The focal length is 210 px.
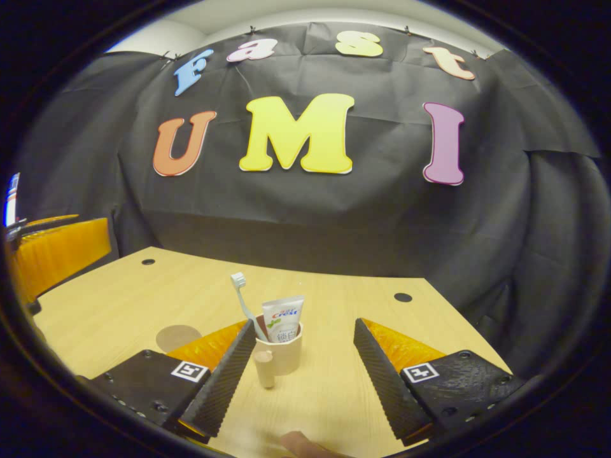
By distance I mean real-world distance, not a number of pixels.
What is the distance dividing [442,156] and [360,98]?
12.72 inches

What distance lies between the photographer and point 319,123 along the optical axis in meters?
0.544

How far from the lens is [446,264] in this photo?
55.4 centimetres

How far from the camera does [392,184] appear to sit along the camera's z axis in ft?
1.729

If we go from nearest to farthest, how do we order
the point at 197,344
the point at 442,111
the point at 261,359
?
1. the point at 197,344
2. the point at 261,359
3. the point at 442,111

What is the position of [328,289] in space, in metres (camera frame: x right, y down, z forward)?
(0.062, 0.184, 0.524)

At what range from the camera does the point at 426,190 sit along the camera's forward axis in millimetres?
508

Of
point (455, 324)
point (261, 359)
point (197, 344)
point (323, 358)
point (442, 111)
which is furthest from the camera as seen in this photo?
point (442, 111)

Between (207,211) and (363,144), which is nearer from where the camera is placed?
(363,144)

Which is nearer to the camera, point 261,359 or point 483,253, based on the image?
point 261,359

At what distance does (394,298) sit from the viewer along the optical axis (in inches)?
18.52

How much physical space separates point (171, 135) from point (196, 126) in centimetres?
13.4

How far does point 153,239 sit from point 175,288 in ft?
1.425

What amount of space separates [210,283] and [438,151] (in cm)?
77.1

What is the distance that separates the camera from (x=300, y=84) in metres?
0.534

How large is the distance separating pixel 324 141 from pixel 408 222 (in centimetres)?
37.0

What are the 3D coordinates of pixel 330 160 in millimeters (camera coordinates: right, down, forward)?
(70, -225, 557)

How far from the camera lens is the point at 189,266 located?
0.572 m

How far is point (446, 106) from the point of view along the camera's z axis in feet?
1.348

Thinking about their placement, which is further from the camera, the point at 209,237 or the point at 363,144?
the point at 209,237

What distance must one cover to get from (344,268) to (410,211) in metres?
0.288

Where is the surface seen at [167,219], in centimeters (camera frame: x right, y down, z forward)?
(-52.3, -4.6, 63.9)

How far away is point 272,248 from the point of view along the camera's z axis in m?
0.635
